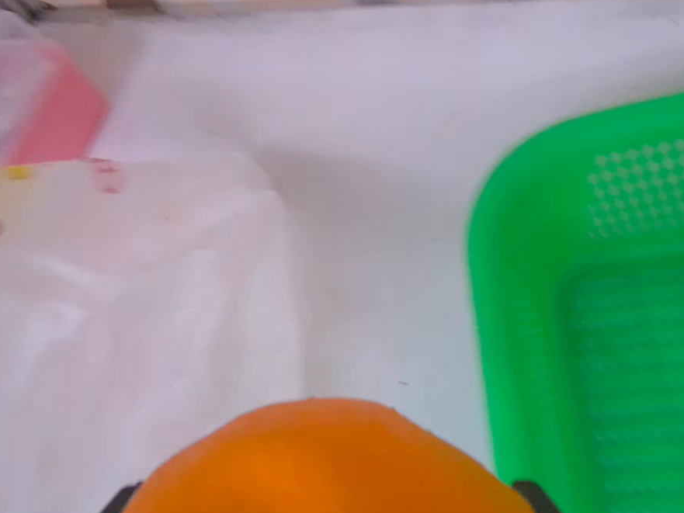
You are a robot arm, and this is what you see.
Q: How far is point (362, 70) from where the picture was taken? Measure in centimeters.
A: Point (362, 70) sits about 45.1 cm away.
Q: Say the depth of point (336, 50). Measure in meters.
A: Point (336, 50) sits about 0.469 m away.
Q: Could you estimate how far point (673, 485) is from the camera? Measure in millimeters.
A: About 276 mm from the camera.
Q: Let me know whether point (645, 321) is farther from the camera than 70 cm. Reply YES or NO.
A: NO
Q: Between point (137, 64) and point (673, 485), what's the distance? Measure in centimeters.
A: 56.6 cm
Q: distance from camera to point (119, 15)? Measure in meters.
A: Its depth is about 0.594 m.
